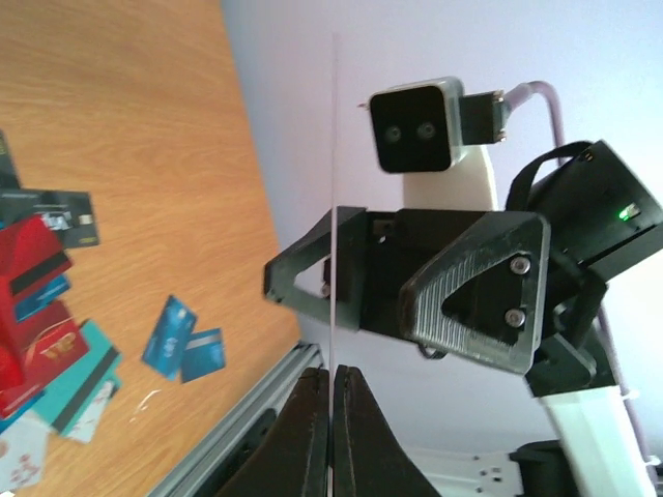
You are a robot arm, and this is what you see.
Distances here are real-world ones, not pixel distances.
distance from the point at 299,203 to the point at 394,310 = 569 millimetres
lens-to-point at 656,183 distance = 585 millimetres
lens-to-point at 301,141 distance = 737 millimetres
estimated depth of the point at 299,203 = 761 millimetres
